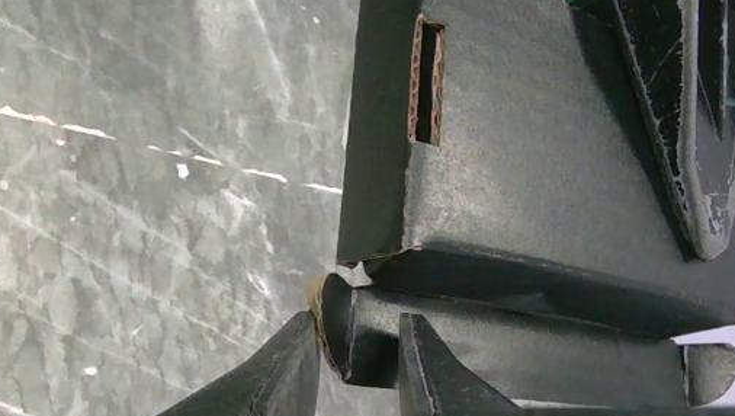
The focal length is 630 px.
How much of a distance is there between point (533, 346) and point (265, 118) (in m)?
0.245

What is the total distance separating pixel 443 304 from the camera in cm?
15.9

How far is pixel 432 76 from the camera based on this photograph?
14.5 centimetres

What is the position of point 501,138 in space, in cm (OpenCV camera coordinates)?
(3.2, -1.6, 15.1)

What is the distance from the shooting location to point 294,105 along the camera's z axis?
38.4 cm

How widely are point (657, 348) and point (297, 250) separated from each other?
0.758 ft

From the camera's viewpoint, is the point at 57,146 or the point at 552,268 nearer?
the point at 552,268

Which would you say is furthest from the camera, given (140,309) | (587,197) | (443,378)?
(140,309)

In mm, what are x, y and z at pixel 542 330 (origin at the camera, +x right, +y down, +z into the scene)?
(49, 34, 173)

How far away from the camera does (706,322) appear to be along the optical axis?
18.7 centimetres

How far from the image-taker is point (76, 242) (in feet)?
1.012

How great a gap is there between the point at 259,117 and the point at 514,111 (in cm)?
23.8

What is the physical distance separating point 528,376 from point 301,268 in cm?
23.0

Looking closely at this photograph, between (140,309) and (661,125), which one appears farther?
(140,309)

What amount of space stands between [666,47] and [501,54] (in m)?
0.049

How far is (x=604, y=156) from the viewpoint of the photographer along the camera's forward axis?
0.168 m

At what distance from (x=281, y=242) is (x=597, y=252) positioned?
242 mm

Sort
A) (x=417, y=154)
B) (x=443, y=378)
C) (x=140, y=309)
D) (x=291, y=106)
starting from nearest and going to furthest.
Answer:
(x=443, y=378) < (x=417, y=154) < (x=140, y=309) < (x=291, y=106)

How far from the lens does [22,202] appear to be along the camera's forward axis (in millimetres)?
295

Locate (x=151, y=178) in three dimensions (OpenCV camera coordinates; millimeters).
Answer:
(-112, -15, 331)

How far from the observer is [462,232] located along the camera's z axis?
0.140 m

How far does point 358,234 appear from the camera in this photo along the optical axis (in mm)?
146

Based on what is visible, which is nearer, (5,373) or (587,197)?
(587,197)
